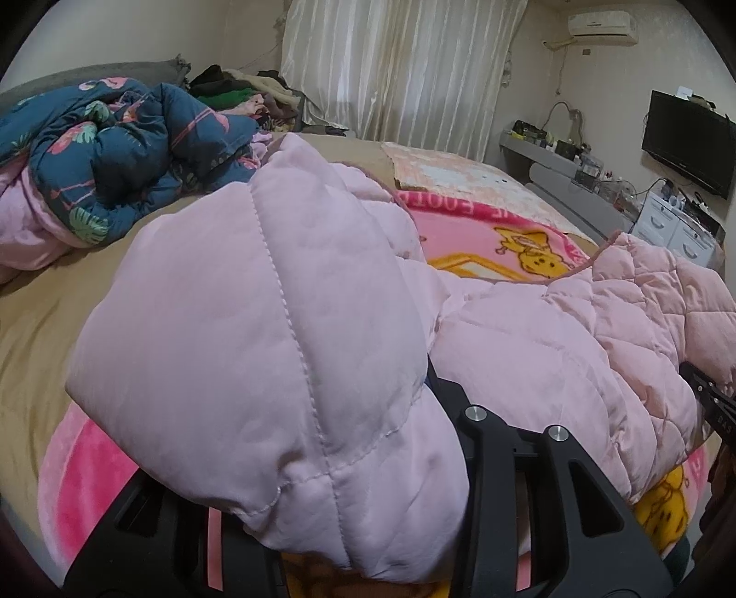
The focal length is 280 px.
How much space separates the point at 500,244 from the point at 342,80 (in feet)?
7.919

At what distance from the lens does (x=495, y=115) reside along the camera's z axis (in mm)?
2263

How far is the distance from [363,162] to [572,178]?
6.282 feet

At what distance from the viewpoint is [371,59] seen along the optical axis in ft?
6.214

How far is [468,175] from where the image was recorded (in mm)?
1138

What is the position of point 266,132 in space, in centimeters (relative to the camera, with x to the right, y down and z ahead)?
(-36.2, -57.5, 85.4)

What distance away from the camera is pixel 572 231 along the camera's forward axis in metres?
0.817

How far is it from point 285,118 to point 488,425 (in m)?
2.488

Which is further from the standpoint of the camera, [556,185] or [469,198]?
[556,185]

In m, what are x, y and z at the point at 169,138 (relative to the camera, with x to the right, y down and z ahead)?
(-0.494, -0.385, 0.497)

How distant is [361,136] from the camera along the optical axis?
2.338 meters

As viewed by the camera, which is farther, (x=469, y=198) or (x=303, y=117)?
(x=303, y=117)

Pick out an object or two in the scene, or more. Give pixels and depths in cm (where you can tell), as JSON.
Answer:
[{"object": "pink cartoon blanket", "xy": [483, 235], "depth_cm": 60.1}, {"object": "dark blue floral duvet", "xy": [115, 152]}, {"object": "folded peach cloth", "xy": [442, 170], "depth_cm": 111.9}, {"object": "pale pink quilted puffer jacket", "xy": [284, 322]}]

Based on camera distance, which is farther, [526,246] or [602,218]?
[602,218]

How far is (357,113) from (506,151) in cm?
158.6

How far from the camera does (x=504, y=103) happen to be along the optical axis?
2.170 m

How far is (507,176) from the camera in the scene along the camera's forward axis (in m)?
1.408

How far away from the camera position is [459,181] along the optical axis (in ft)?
3.293
